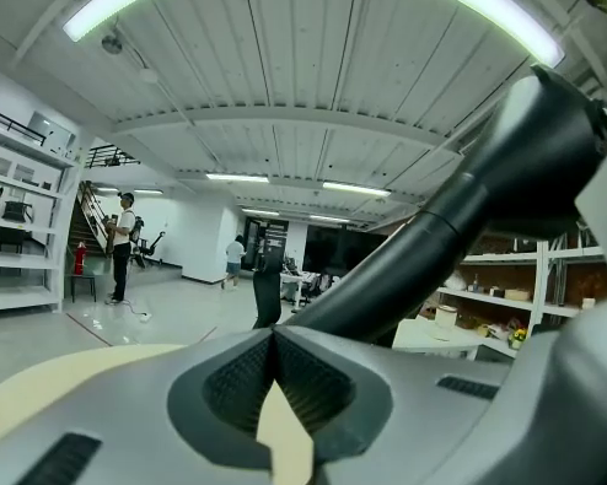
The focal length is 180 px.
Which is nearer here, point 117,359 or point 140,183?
point 117,359

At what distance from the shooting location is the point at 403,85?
1.46 m

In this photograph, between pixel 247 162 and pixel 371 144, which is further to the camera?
pixel 247 162

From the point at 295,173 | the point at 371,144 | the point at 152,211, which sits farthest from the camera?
the point at 152,211

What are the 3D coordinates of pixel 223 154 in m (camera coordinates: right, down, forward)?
(-1.552, -1.765, 3.221)

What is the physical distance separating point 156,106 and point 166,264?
4.62 m

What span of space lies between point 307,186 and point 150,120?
3318 millimetres

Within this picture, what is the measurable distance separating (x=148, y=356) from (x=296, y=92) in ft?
8.30

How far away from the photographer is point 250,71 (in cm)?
143.9

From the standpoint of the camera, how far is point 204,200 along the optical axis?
4845mm

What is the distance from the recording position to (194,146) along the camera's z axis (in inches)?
114.25

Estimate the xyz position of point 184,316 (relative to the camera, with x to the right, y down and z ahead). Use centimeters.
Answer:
(-194.7, 126.9, 261.5)

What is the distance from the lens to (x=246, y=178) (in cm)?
327.8

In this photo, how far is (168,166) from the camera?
3629 mm

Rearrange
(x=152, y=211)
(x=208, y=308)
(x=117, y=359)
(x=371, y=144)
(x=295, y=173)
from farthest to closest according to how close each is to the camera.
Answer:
(x=152, y=211) → (x=295, y=173) → (x=208, y=308) → (x=371, y=144) → (x=117, y=359)

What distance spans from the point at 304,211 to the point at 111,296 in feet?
16.13

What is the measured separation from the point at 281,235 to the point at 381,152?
3.50 meters

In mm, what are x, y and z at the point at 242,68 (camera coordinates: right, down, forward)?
(-552, -1781, 1384)

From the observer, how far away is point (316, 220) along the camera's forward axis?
5.42m

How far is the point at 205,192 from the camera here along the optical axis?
190.70 inches

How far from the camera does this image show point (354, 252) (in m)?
2.95

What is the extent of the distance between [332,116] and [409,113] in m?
0.94

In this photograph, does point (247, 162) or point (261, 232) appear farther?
point (261, 232)
